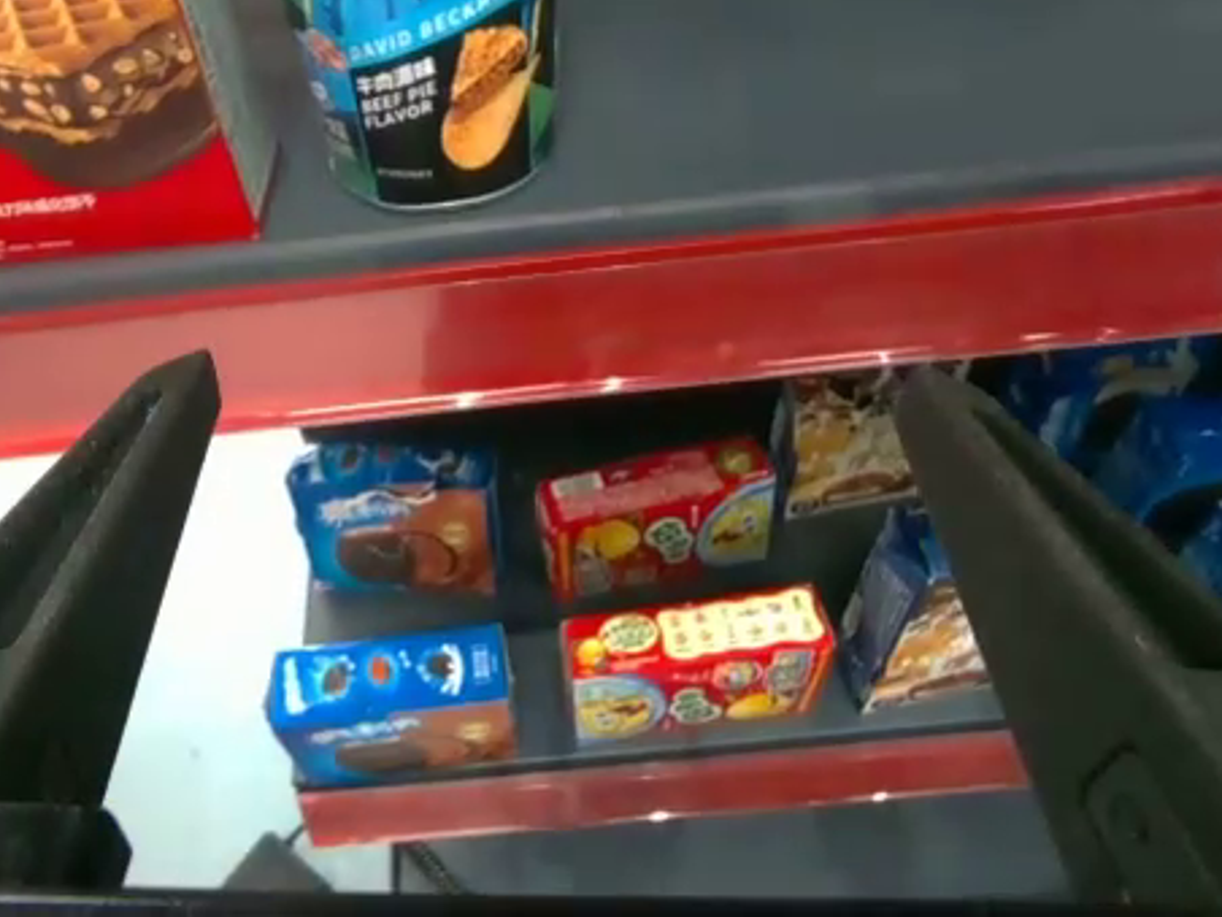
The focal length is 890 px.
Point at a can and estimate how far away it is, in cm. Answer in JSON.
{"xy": [423, 20], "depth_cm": 20.9}
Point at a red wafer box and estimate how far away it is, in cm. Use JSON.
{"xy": [20, 77], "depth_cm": 20.7}
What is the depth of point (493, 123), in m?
0.23
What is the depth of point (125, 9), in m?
0.20
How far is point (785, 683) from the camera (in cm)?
51.4
